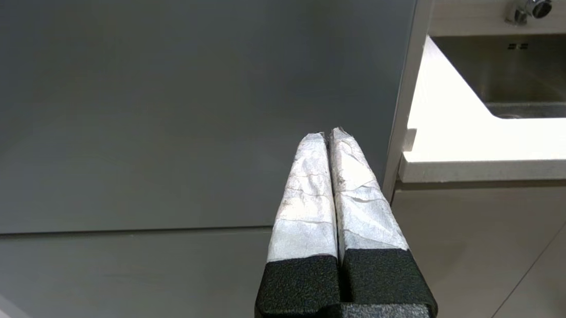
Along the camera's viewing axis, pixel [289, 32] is 25.8 centimetres out.
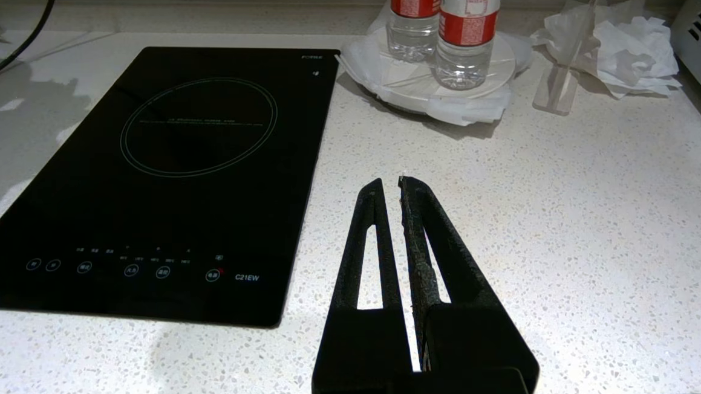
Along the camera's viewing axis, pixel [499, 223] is 37.2 centimetres out.
